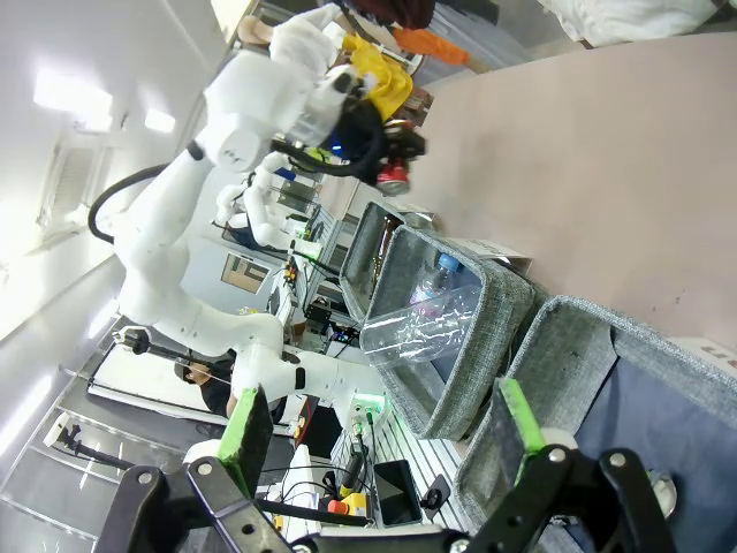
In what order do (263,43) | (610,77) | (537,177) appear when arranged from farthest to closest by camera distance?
(263,43)
(537,177)
(610,77)

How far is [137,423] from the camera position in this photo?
11.271ft

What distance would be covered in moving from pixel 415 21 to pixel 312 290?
1653 millimetres

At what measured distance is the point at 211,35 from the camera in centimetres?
438.7

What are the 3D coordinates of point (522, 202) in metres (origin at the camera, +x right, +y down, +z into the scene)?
(0.219, -0.118, 0.566)

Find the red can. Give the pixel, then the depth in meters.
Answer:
(395, 177), 0.609 meters

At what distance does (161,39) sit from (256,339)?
3.831 m

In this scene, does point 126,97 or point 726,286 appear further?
point 126,97

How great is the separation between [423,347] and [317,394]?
1.619ft

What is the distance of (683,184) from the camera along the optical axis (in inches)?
12.27

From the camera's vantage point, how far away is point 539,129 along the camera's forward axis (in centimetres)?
56.6

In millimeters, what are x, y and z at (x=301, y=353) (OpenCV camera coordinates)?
(-177, 177, 1058)

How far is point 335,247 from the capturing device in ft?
8.334

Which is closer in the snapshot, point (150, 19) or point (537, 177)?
point (537, 177)

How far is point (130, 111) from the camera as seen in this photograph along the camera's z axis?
127.57 inches

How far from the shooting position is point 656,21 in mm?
393

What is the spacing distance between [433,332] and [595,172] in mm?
335

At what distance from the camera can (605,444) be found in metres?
0.313
